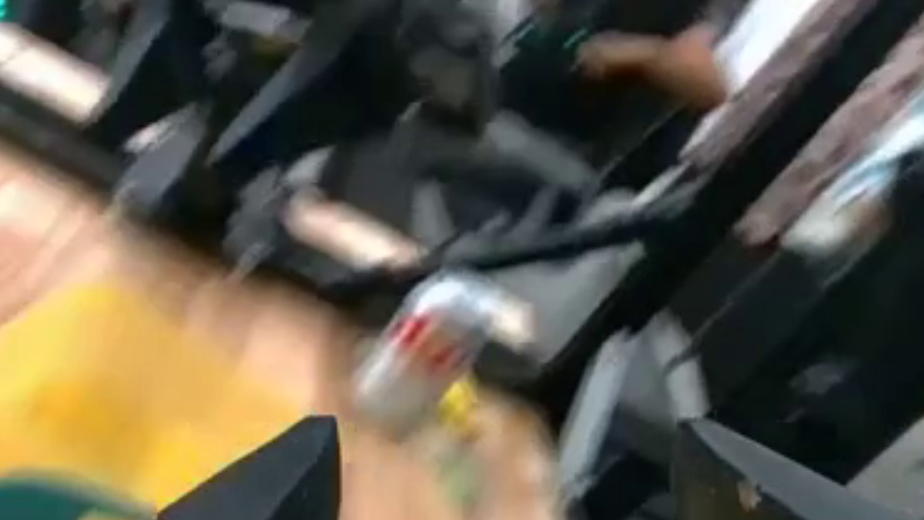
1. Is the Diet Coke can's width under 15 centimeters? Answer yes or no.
yes
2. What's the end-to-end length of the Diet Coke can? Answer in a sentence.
In the real world, the longest dimension of the Diet Coke can is about 13 centimeters.
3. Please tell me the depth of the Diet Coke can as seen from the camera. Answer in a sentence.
The Diet Coke can has a depth from the camera of 58 centimeters.
